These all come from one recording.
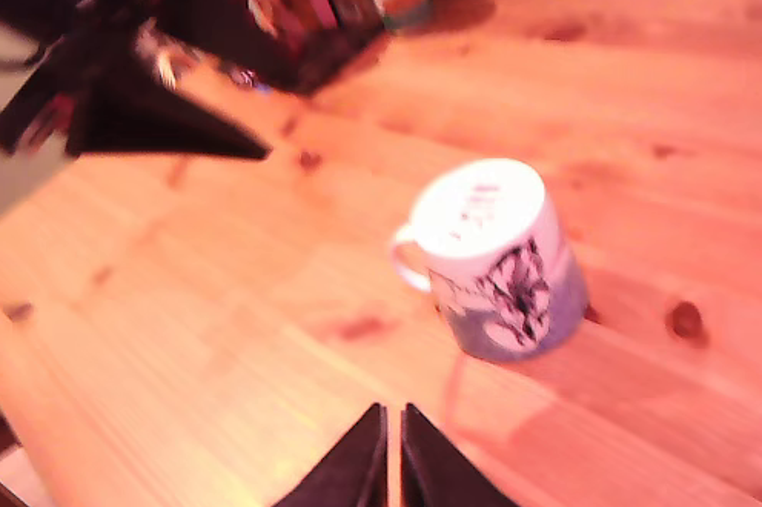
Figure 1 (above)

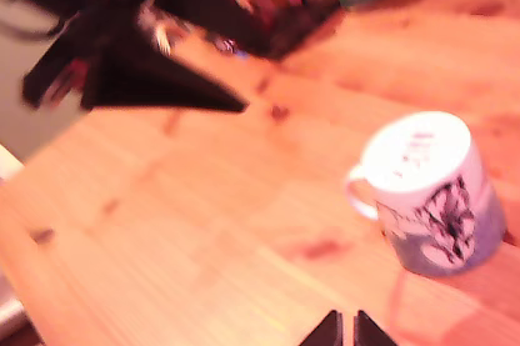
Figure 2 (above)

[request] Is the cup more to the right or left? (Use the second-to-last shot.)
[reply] right
